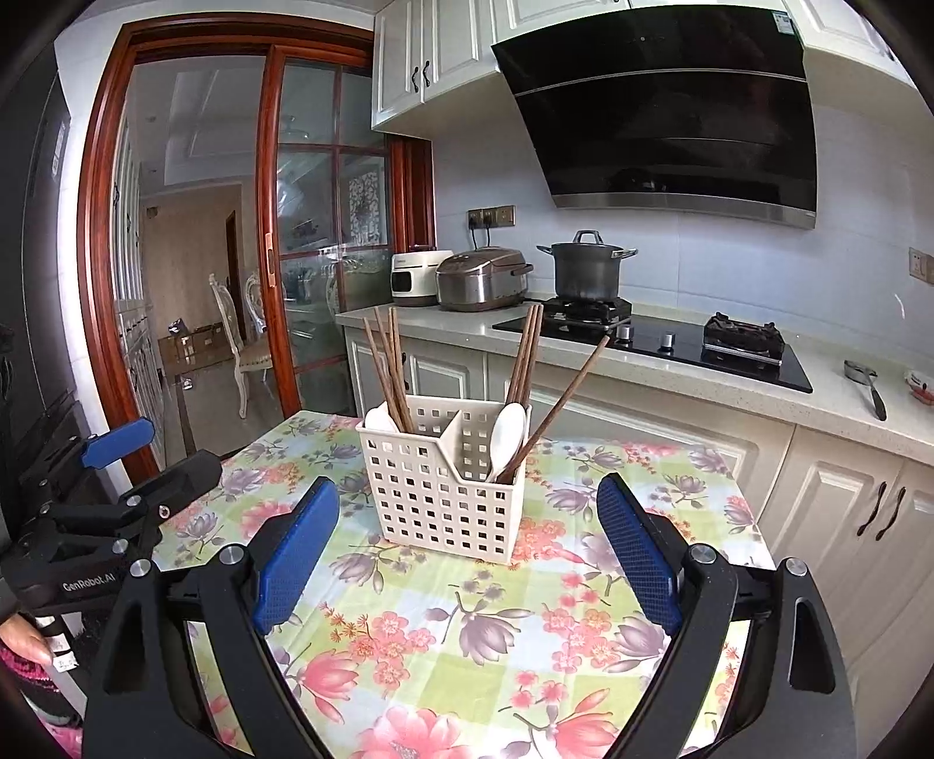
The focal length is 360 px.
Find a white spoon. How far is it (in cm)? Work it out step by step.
Location: (507, 433)
Endpoints: (498, 473), (514, 402)
Size in pixels = √((514 - 498)² + (473 - 402)²) = 73 px
True size ≈ 6.6 cm
Depth = focal length × true size / size in pixels = 360 × 6.6 / 73 = 32.5 cm
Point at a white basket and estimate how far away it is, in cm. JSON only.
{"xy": [432, 496], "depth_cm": 32.1}
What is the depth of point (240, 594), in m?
0.061
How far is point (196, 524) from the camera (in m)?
0.364
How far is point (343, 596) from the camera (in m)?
0.294
